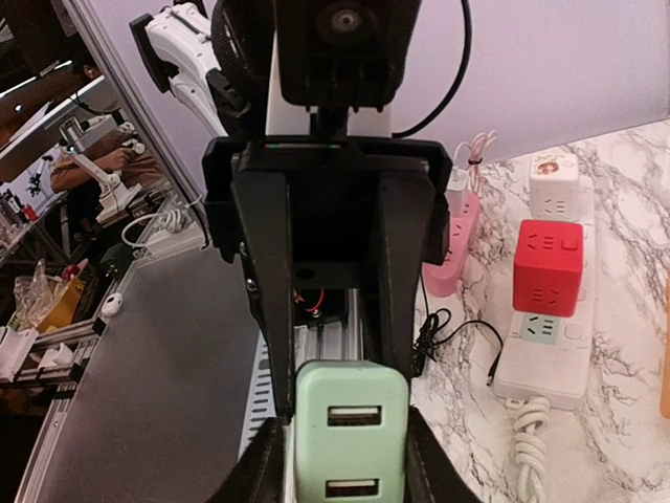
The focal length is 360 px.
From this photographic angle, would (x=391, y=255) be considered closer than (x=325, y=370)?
No

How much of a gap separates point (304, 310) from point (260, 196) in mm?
324

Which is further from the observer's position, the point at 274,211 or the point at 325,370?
the point at 274,211

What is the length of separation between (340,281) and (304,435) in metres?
0.093

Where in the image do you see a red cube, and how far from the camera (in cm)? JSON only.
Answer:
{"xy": [548, 265], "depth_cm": 24.6}

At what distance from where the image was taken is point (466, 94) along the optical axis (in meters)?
0.535

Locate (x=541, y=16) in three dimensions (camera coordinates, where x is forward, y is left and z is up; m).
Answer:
(0.433, -0.352, 0.380)

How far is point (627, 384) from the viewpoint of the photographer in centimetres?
21.9

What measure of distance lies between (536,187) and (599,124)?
1.348 feet

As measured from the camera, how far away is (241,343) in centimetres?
44.4

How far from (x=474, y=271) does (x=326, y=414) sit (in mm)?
355

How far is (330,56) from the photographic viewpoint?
86mm

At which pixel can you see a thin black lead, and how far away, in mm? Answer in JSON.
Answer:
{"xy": [450, 335], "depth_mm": 334}

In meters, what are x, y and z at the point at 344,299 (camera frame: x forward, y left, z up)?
(0.423, -0.022, -0.059)

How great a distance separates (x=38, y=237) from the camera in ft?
8.261

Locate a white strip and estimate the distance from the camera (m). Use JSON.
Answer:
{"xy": [544, 346], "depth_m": 0.257}

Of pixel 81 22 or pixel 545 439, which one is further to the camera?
pixel 81 22

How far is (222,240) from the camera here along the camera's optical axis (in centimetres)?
15.8

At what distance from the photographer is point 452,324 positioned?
349mm

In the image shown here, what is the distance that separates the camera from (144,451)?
358mm
